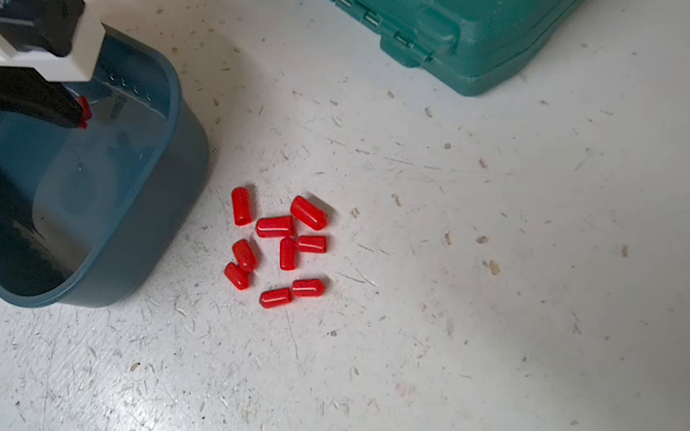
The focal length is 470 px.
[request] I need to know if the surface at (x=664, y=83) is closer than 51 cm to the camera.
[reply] yes
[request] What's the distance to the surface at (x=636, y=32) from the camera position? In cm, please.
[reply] 28.9 cm
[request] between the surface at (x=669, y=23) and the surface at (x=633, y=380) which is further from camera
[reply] the surface at (x=669, y=23)
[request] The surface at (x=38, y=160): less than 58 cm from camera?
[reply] yes
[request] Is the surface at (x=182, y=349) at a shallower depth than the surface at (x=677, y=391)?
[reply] no
